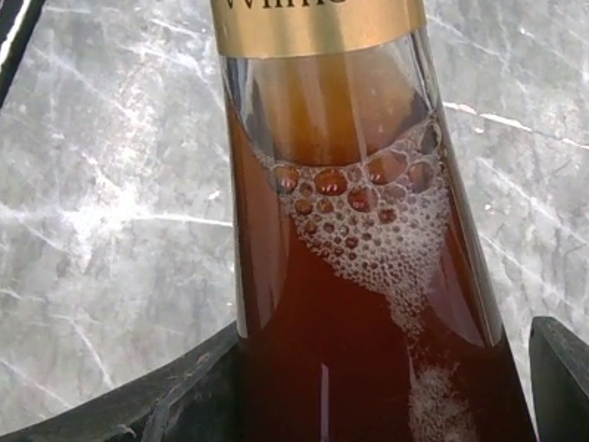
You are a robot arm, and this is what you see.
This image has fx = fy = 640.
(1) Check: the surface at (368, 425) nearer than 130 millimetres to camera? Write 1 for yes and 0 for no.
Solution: 1
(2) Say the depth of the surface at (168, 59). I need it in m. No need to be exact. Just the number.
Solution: 0.29
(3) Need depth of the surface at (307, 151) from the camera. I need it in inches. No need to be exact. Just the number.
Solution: 3
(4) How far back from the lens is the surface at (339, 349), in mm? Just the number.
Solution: 95
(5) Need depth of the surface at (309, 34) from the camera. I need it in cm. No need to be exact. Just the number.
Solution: 8
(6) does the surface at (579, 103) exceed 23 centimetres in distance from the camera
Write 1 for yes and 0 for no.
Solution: 1
